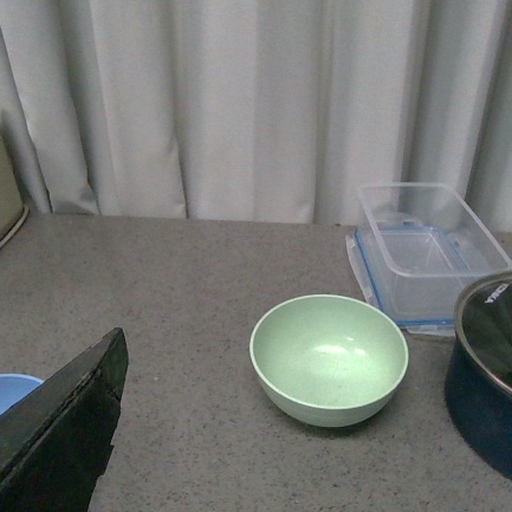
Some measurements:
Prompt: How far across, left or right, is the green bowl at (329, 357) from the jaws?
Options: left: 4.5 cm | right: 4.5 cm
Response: right: 4.5 cm

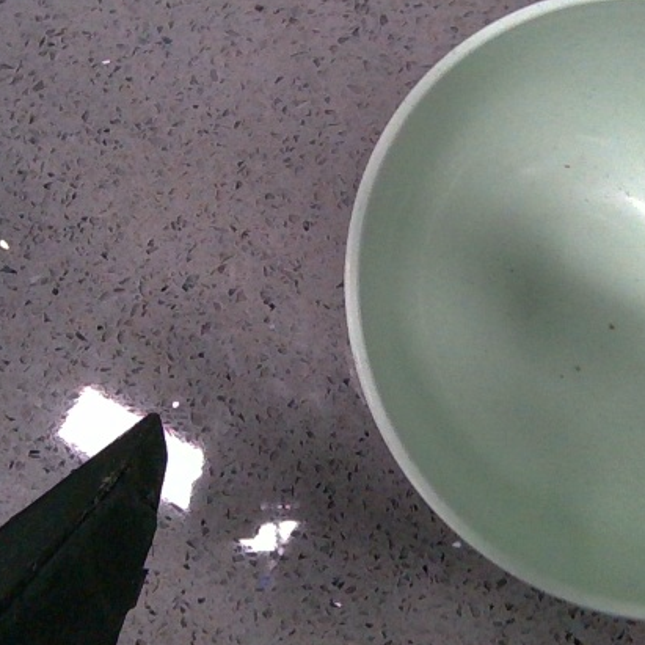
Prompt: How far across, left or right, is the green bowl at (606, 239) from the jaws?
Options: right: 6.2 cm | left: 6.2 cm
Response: right: 6.2 cm

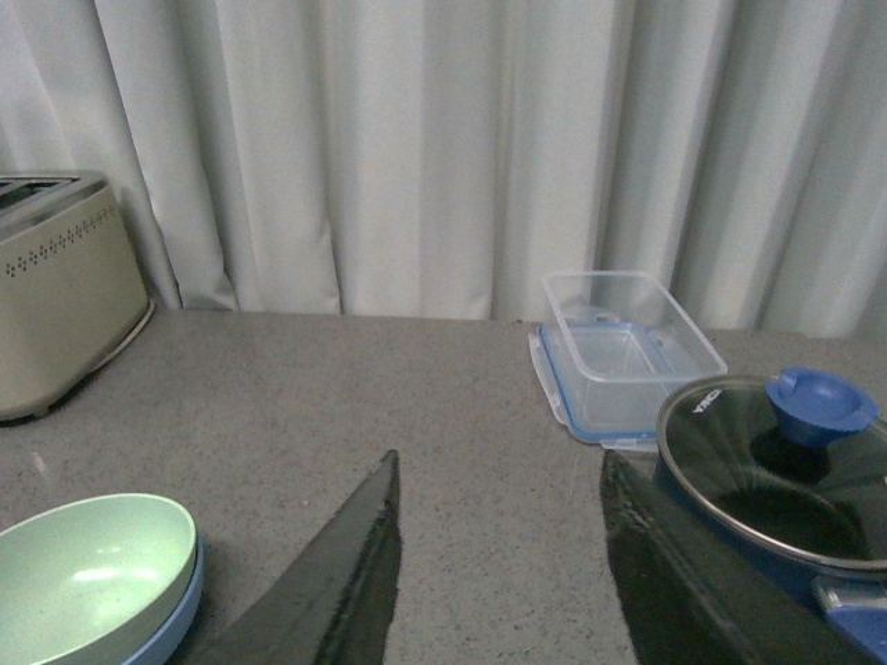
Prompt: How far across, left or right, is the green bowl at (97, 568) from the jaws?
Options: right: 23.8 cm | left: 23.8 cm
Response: left: 23.8 cm

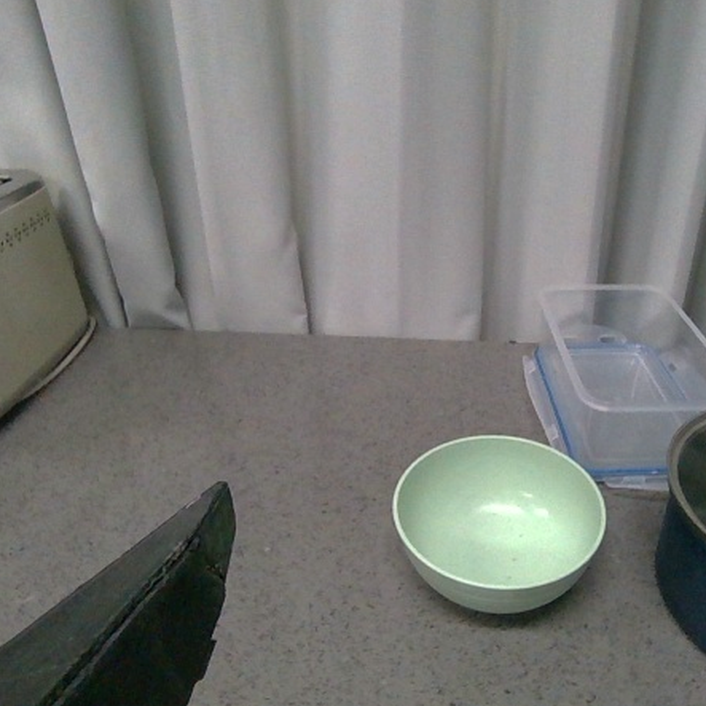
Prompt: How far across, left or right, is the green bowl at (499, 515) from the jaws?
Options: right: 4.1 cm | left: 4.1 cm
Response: right: 4.1 cm

